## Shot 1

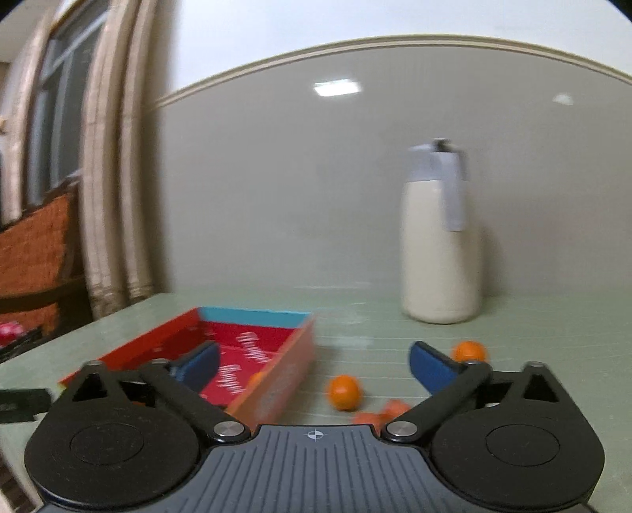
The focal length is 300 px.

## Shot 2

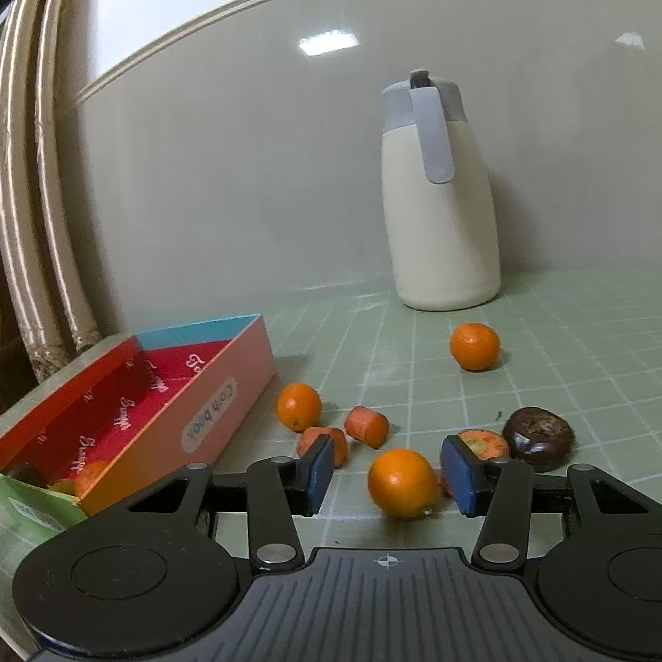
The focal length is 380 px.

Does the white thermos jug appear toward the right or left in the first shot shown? right
